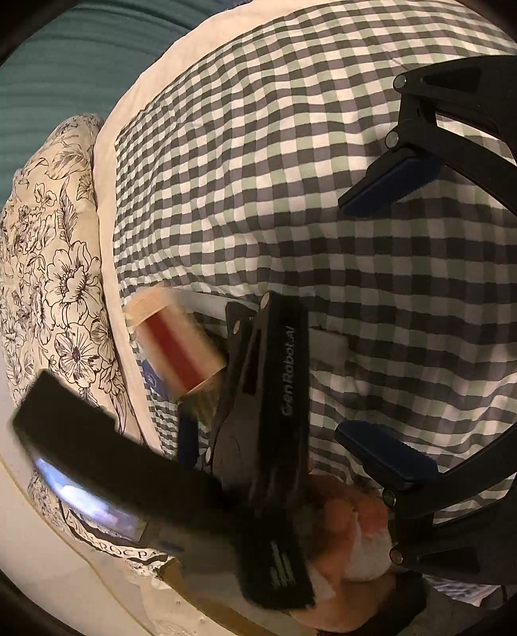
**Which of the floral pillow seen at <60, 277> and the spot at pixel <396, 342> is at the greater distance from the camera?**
The floral pillow seen at <60, 277>.

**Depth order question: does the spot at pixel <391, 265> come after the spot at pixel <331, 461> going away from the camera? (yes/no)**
No.

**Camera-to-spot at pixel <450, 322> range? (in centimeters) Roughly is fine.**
10 centimeters.

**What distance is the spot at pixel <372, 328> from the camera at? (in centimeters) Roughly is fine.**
13 centimeters.

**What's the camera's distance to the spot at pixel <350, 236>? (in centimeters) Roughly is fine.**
12 centimeters.

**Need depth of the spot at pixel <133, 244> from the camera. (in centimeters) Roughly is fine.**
23 centimeters.

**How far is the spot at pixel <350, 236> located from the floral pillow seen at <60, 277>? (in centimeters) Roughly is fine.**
41 centimeters.

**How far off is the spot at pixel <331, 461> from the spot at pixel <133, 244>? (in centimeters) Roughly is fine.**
28 centimeters.

